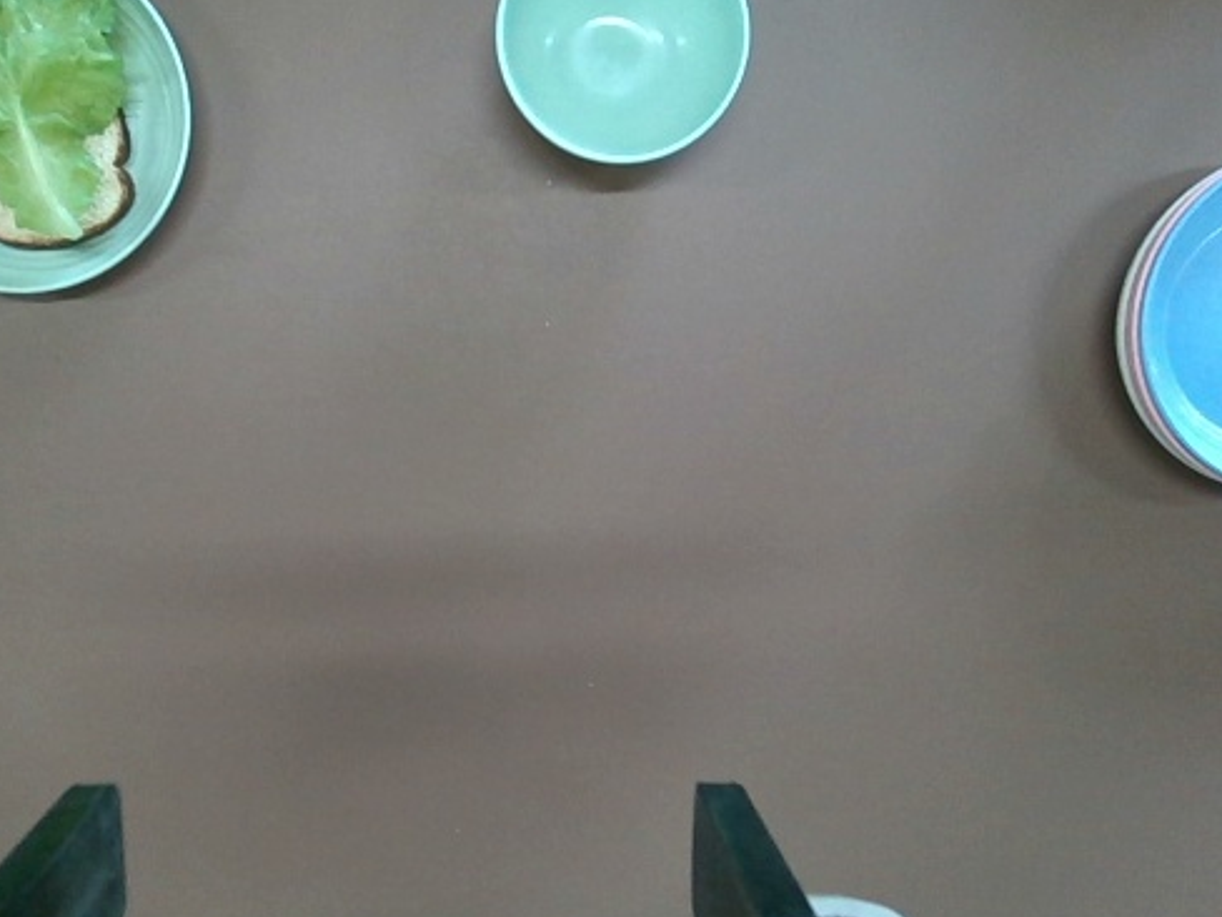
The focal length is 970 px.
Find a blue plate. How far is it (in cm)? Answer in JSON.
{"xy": [1205, 276], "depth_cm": 56.3}
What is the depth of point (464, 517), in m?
0.59
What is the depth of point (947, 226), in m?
0.57
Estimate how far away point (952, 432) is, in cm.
58.2
